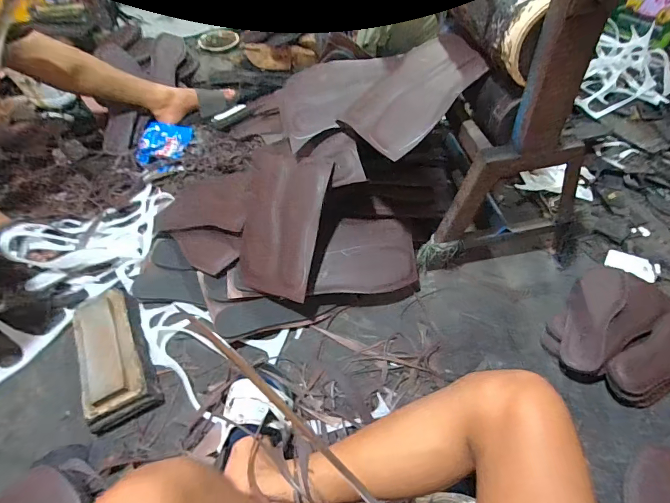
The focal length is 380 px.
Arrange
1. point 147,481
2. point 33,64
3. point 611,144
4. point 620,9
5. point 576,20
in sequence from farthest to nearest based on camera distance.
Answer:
point 620,9 > point 611,144 > point 33,64 > point 576,20 > point 147,481

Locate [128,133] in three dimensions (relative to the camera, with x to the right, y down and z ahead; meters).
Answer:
(-0.557, -0.322, 1.119)

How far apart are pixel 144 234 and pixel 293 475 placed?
0.631 metres

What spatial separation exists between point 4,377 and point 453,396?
0.765 metres

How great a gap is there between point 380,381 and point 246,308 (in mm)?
285

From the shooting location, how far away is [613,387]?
60.2 centimetres

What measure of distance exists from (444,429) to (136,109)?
1162mm

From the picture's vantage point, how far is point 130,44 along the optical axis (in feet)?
3.951

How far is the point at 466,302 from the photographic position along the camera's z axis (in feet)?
2.501

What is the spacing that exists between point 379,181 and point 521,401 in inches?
19.72

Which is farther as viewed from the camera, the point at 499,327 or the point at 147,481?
the point at 499,327

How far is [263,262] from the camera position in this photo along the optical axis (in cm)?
73.8

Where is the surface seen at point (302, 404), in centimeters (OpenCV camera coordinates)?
(-5.1, 25.3, 64.0)

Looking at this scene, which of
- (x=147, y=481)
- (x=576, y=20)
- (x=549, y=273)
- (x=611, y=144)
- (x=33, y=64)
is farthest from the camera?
(x=611, y=144)

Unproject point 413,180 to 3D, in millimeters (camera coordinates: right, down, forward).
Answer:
(158, -141, 742)

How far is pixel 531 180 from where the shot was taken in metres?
0.978

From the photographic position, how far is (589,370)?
1.927 feet

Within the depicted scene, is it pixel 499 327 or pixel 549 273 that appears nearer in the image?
pixel 499 327

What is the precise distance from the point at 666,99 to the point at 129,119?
1628mm

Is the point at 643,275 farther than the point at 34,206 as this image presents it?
No

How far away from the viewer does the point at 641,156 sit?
97.8 centimetres

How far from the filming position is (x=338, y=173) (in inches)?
27.35

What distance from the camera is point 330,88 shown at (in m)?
0.726
